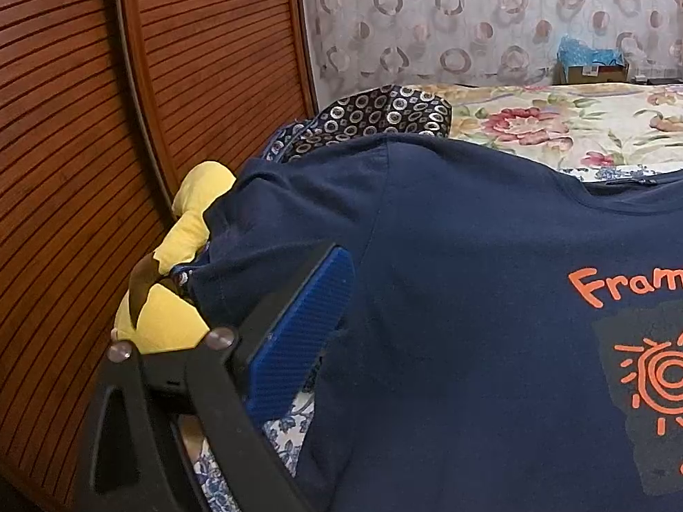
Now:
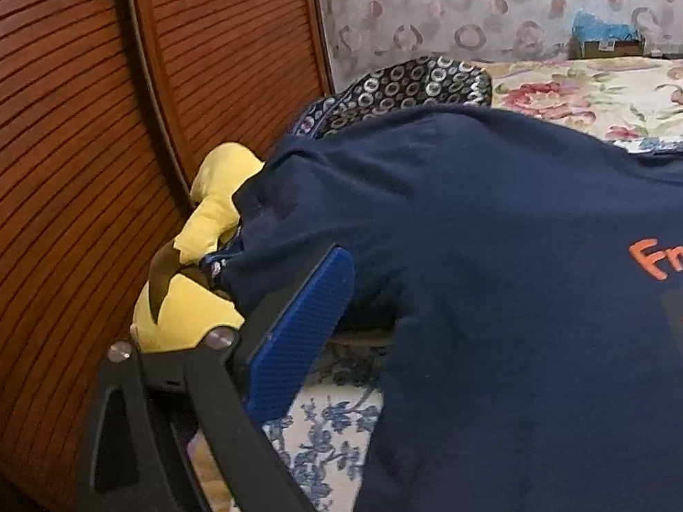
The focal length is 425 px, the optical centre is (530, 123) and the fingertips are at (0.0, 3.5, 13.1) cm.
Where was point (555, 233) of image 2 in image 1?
[496, 260]
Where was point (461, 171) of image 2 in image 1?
[407, 198]
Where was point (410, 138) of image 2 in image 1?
[364, 165]
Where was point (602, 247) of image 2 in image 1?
[543, 273]
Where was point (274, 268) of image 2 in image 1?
[236, 278]
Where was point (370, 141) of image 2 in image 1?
[329, 167]
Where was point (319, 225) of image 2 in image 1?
[277, 242]
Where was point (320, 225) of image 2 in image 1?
[278, 242]
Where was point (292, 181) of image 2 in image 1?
[255, 202]
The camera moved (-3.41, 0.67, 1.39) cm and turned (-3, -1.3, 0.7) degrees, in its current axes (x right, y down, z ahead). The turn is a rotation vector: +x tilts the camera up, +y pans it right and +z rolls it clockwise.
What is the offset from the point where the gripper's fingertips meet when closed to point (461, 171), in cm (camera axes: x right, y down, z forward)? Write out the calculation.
Match in image 1: (407, 198)
Lens distortion: too large to triangulate
Estimated depth ≈ 28.4 cm
Right of the camera = (x − centre x) × depth / focal length = (461 − 530) × 28.4 / 425 = -4.6 cm
Down from the camera = (y − centre y) × depth / focal length = (171 − 123) × 28.4 / 425 = 3.2 cm
From the fingertips = (right, down, depth) − fingertips = (-4.6, 3.2, 28.4) − (0.0, 3.5, 13.1) = (-4.6, -0.3, 15.3) cm
Between the fingers? no
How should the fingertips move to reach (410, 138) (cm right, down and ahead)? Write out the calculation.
Match in image 1: (364, 165)
Lens distortion: too large to triangulate
Estimated depth ≈ 30.0 cm
Right of the camera ≈ -8.7 cm
Down from the camera ≈ 1.1 cm
From the fingertips = (right, down, depth) − fingertips = (-8.7, 1.1, 30.0) − (0.0, 3.5, 13.1) = (-8.7, -2.4, 16.9) cm
Between the fingers? no
